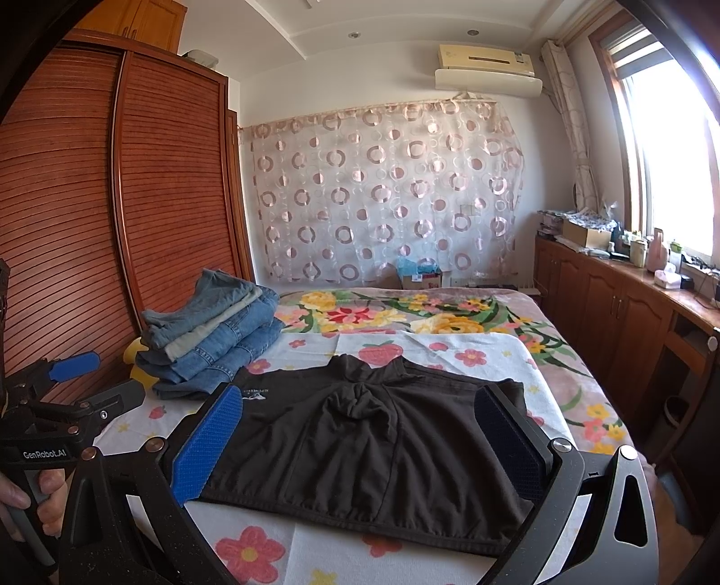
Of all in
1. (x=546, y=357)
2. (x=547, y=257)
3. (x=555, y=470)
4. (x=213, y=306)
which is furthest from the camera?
(x=547, y=257)

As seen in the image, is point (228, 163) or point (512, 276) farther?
point (512, 276)

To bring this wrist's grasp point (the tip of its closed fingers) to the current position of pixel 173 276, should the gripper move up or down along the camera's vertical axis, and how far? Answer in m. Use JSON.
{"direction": "up", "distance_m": 0.162}

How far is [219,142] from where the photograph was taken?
1120 mm

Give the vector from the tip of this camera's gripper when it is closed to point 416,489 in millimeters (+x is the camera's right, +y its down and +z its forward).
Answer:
(55, 138, 93)

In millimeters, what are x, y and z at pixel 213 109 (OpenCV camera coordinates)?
(-734, -1004, 1013)

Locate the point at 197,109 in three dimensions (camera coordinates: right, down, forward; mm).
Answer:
(-757, -929, 902)

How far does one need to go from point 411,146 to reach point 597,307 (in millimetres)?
1640

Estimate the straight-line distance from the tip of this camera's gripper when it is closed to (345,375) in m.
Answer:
0.292

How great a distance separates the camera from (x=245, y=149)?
200.5 cm

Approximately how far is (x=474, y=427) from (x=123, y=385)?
333 mm

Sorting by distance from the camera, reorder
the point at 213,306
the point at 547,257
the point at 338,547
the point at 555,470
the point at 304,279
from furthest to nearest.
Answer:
the point at 304,279, the point at 547,257, the point at 213,306, the point at 338,547, the point at 555,470

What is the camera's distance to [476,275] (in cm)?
198.5

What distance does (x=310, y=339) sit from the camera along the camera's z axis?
0.556 meters

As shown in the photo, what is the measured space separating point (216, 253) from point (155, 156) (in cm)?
56.9

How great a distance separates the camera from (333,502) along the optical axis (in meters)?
0.217

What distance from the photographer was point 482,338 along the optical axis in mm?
485

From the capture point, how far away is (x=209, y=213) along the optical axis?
114.3 centimetres

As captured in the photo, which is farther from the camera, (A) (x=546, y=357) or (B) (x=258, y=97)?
(B) (x=258, y=97)

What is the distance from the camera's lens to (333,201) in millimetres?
2053

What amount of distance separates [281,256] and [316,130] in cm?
110.3

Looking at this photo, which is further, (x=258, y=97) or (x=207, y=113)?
(x=258, y=97)

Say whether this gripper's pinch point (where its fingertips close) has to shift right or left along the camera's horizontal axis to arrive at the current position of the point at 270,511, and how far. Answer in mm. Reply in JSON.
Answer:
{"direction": "left", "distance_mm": 86}

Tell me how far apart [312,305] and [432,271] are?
958 millimetres

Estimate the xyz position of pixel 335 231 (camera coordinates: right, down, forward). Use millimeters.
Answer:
(-179, -588, 2134)

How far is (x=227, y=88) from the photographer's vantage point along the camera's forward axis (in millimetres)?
1062

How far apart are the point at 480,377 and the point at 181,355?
18.15 inches
